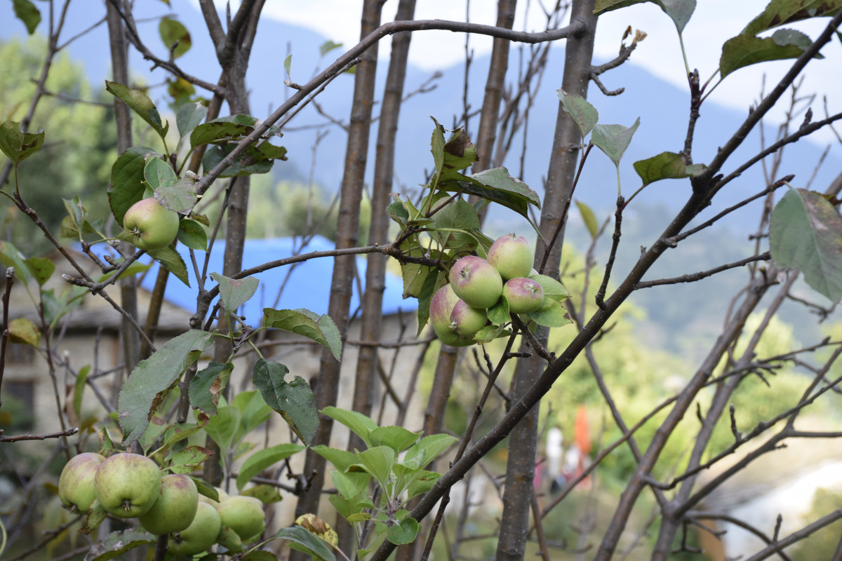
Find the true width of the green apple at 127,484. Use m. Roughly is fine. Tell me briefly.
0.05 metres wide.
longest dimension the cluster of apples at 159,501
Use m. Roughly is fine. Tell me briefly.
Roughly 0.15 metres.
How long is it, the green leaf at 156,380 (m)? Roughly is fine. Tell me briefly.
Looks like 0.08 metres.
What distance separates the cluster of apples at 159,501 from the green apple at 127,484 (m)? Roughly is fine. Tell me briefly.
That's roughly 0.04 metres.
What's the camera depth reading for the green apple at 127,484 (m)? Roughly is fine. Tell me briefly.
Approximately 0.55 metres.
